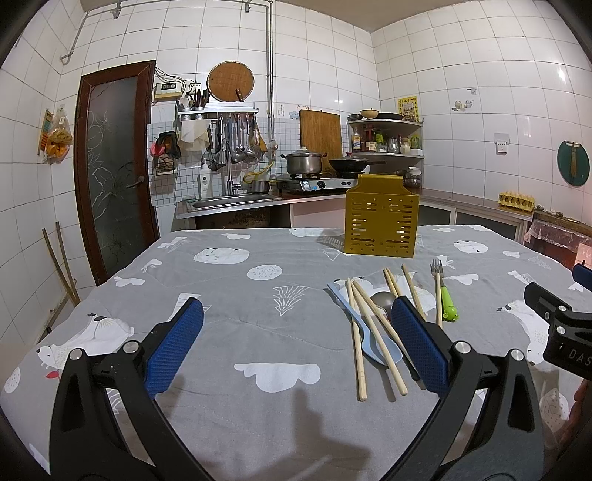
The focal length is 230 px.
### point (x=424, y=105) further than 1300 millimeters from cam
yes

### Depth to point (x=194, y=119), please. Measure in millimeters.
1256 millimeters

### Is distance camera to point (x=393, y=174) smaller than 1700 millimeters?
no

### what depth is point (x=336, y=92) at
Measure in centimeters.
187.3 centimeters

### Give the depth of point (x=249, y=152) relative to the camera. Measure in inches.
61.4 inches

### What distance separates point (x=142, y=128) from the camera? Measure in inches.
47.5 inches

